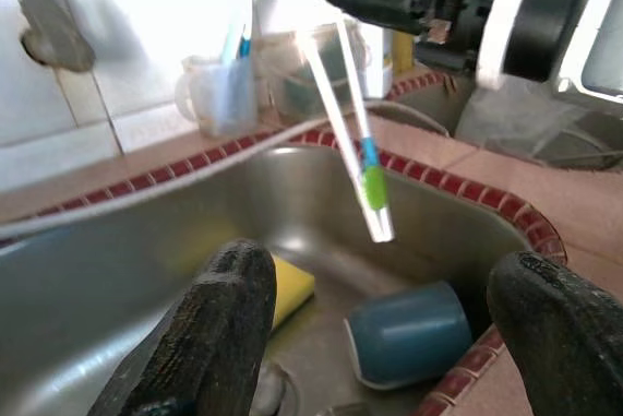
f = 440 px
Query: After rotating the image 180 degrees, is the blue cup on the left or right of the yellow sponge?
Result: left
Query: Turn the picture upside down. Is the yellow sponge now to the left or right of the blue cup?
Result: right
